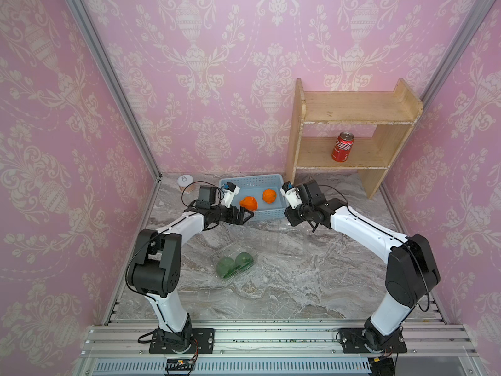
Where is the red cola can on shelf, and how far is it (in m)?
(341, 153), 0.950 m
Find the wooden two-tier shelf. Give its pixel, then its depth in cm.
(373, 157), 99.8 cm
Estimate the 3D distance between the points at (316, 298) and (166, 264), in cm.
57.7
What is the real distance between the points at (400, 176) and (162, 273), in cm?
111.9
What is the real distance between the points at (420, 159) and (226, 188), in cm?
82.0
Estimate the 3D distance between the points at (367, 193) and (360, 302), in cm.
52.7
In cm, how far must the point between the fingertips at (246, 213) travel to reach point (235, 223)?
10.0
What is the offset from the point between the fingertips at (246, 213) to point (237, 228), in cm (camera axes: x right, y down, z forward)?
-4.4, 7.0, 8.7
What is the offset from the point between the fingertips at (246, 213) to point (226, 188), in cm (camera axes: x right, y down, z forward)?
-7.1, -10.1, -7.1
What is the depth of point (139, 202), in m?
1.107
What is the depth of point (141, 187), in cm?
114.2
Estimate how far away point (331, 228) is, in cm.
64.3
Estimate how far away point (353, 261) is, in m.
0.930
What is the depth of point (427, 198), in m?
0.956
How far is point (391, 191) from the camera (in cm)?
119.0
